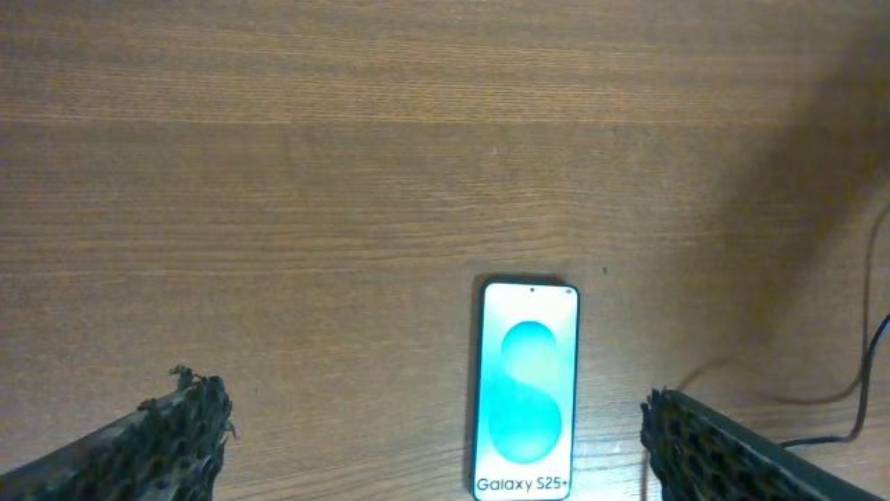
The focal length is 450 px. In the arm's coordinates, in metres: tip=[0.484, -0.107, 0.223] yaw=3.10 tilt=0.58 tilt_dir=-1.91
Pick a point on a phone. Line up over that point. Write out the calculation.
Phone: at (526, 311)
Going straight down, the gripper lands at: (382, 329)
Offset right in the picture ≈ 0.105 m
Offset up in the picture ≈ 0.013 m
Picture right, in the arm's axes = (cos(yaw), sin(yaw)) = (cos(3.10), sin(3.10)) = (-0.999, 0.042)
Picture up, in the arm's axes = (-sin(yaw), cos(yaw)) = (-0.042, -0.999)
Move = offset right * picture right + offset up * picture up = 0.105 * (-0.999, 0.042) + 0.013 * (-0.042, -0.999) = (-0.105, -0.009) m
New position = tip + move = (0.484, -0.107) + (-0.105, -0.009) = (0.379, -0.116) m
Distance to move = sqrt((-0.105)^2 + (-0.009)^2) = 0.105 m
Lined up before moving (within 0.02 m)? 0.105 >= 0.02, so no
